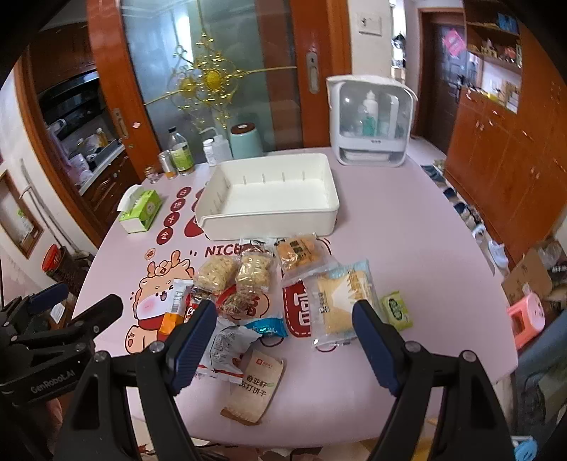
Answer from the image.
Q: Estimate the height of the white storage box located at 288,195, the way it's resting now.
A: Its top is 8.5 cm up.
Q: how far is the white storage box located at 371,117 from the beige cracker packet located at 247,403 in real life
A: Roughly 76.6 cm.
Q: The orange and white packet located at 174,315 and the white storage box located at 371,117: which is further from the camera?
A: The white storage box.
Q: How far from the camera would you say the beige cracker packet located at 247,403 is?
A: Close to 26.2 cm.
